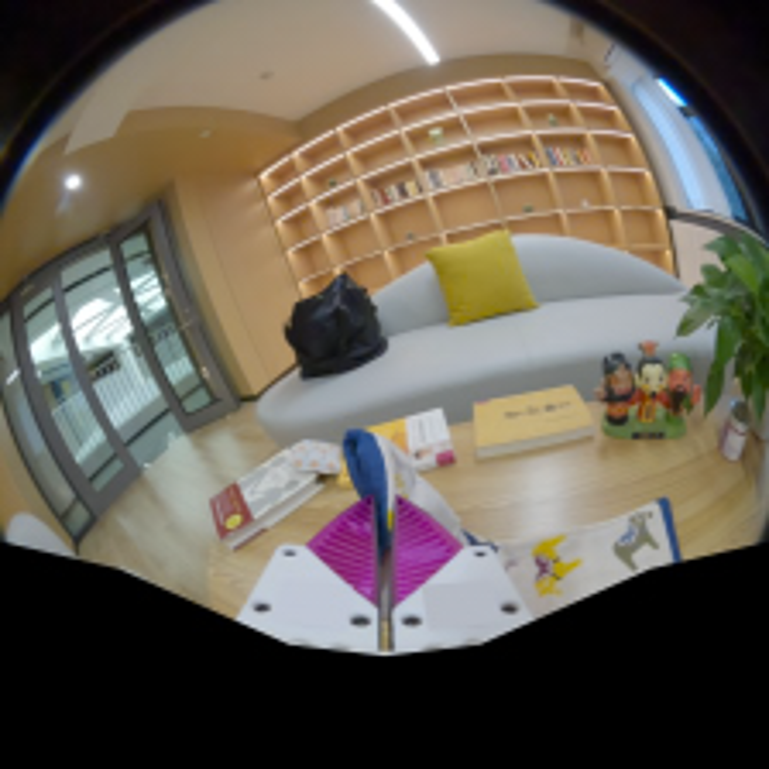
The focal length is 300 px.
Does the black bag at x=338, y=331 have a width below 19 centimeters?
no
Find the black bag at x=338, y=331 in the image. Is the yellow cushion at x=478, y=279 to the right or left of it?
right
